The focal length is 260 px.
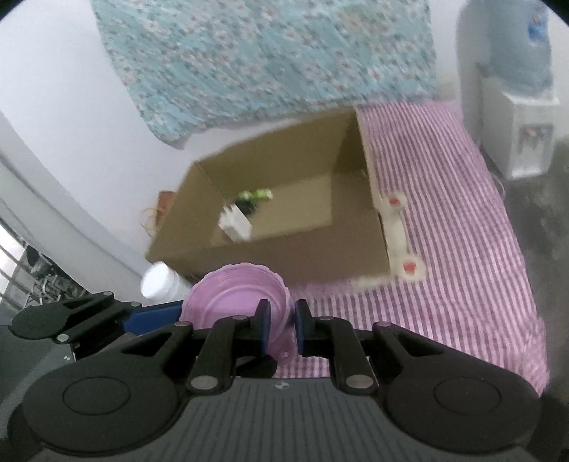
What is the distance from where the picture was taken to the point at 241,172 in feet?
1.532

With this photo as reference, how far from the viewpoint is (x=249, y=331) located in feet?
0.305

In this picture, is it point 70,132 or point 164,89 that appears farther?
point 164,89

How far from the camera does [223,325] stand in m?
0.090

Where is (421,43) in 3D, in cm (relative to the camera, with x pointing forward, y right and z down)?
(63.8, 48.5, -69.5)

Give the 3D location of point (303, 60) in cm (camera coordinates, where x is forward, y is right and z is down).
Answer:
(78.9, 7.4, -65.0)

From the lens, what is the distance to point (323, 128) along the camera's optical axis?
375mm

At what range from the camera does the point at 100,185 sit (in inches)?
30.80

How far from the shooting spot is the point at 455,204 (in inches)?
12.16

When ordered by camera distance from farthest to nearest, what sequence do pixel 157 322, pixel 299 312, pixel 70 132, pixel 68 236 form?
pixel 68 236
pixel 70 132
pixel 157 322
pixel 299 312

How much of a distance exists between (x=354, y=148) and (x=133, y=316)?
0.376 metres

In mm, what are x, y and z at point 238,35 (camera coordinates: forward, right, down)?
(724, -158, -735)

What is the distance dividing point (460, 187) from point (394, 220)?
4.71 inches

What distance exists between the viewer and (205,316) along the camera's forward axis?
0.155 meters

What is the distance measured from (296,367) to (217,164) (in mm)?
361

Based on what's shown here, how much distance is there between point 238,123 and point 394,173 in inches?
34.73

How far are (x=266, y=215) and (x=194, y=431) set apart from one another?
0.418 metres

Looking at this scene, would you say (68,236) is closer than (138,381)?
No

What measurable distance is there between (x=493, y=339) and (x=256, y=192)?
43.5 centimetres

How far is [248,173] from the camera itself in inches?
18.37

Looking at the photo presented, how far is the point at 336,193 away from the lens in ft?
1.349

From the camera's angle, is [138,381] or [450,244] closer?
[138,381]

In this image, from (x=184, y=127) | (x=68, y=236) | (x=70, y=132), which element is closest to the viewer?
(x=70, y=132)
